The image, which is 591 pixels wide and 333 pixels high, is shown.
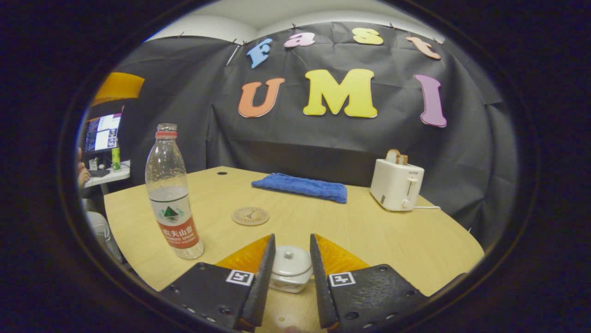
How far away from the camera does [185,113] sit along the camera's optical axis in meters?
0.754

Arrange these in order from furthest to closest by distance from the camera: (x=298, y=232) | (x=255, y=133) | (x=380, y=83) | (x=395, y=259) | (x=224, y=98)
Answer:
(x=224, y=98) → (x=255, y=133) → (x=380, y=83) → (x=298, y=232) → (x=395, y=259)

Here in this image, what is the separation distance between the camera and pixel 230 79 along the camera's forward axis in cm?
87.2

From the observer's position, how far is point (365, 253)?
20.8cm

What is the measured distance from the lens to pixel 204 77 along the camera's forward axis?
776mm

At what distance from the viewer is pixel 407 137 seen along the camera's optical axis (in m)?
0.490

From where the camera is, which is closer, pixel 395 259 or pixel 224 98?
pixel 395 259

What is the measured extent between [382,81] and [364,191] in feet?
1.992

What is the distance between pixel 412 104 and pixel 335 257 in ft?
2.342

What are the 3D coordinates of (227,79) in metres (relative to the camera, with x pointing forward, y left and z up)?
(0.872, 0.560, 0.836)

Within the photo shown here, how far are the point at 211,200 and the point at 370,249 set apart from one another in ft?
1.429

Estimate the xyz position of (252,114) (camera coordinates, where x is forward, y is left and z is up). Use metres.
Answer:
(0.816, 0.271, 0.385)

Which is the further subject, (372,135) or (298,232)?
(372,135)

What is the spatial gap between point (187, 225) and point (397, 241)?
38.7 centimetres

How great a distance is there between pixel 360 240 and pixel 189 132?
3.773 feet

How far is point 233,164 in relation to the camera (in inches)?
35.29

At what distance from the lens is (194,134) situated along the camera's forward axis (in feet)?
2.755

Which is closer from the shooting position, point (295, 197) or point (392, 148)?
point (295, 197)

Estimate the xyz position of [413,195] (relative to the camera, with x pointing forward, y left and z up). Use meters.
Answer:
(0.344, -0.363, -0.088)

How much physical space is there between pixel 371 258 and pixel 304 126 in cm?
67.0

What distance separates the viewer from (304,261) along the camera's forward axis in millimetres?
123

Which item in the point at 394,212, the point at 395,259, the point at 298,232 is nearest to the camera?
the point at 395,259

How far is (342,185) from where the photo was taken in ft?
1.962
